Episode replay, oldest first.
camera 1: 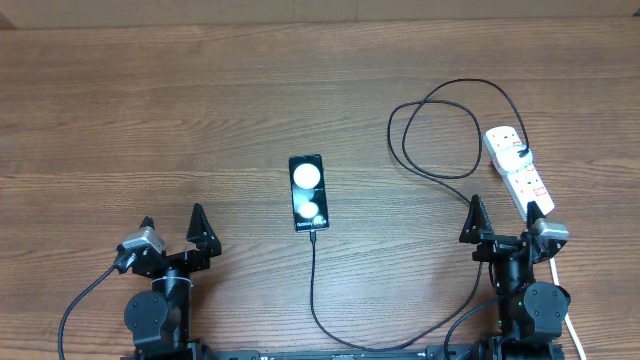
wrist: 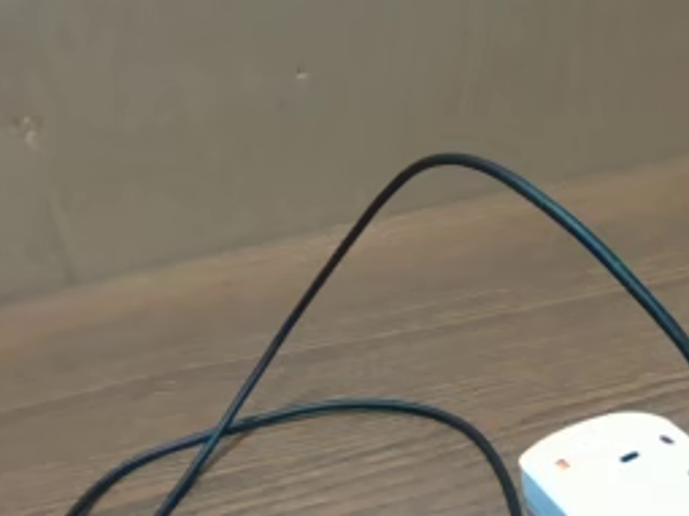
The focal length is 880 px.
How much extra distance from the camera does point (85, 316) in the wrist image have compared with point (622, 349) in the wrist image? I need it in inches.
6.1 inches
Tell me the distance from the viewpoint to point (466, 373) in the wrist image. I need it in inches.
17.6 inches
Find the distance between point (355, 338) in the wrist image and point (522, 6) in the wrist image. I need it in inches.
10.2 inches
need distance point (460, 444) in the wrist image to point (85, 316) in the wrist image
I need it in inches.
11.9 inches
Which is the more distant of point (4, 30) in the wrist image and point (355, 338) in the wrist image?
Point (4, 30) in the wrist image
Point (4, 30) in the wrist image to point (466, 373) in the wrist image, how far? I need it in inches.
14.8 inches
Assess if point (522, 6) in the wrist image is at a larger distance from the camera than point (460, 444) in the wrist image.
Yes
